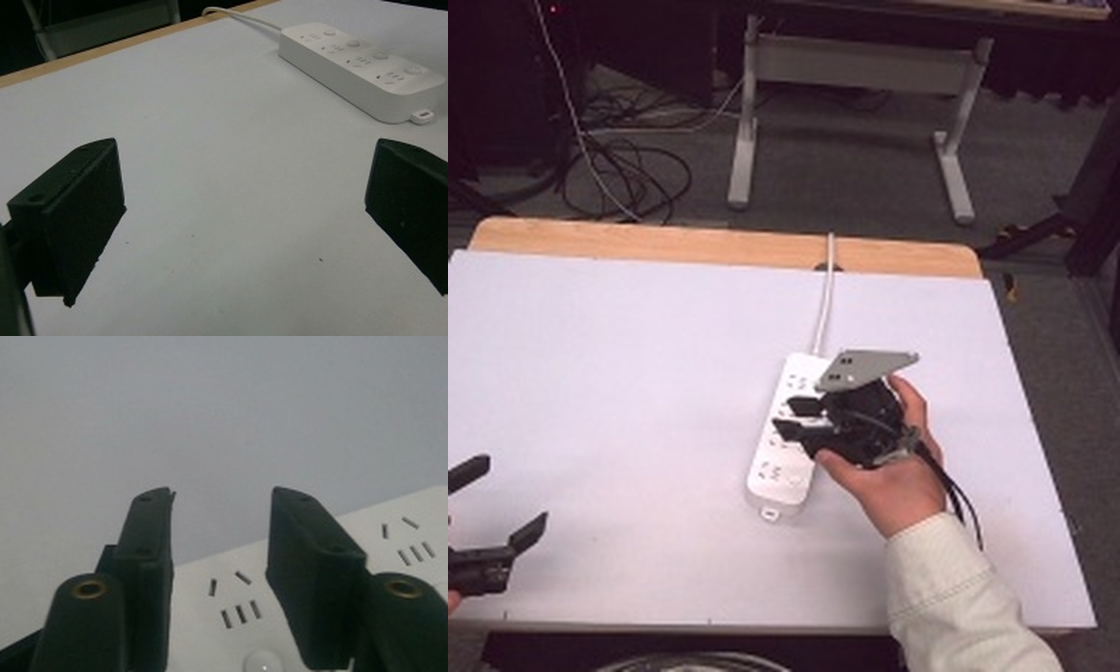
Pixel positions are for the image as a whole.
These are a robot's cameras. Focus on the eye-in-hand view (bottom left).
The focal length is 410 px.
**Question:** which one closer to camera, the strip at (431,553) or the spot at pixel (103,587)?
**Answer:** spot at pixel (103,587)

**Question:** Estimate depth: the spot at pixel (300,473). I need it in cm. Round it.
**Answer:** 25

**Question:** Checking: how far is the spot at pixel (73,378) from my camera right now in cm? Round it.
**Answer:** 28

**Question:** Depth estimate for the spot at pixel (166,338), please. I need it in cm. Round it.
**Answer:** 31

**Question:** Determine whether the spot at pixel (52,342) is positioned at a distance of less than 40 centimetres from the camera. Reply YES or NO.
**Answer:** YES

